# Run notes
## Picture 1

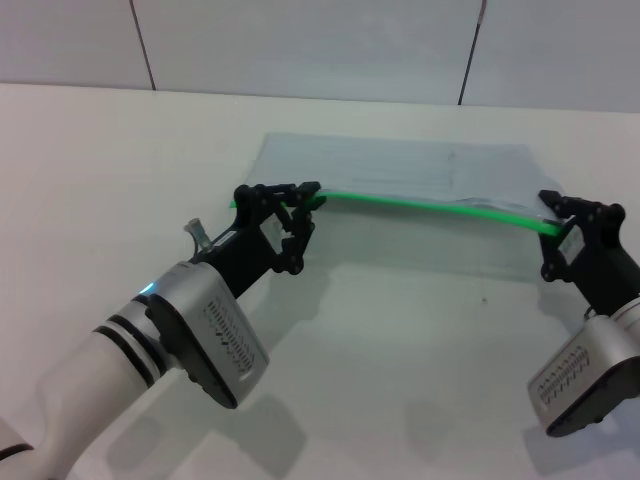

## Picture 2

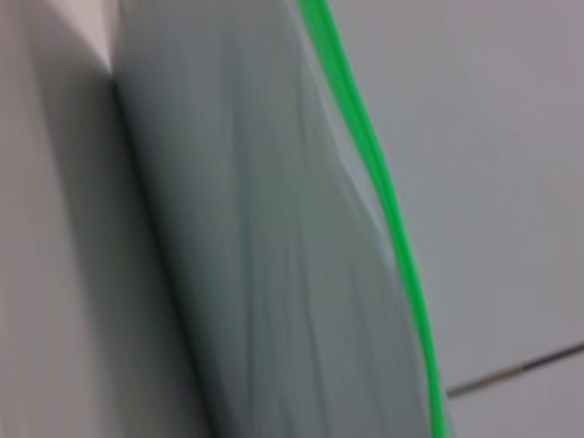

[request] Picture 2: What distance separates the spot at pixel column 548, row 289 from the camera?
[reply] 0.382 m
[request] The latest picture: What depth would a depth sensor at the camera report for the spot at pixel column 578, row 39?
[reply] 0.424 m
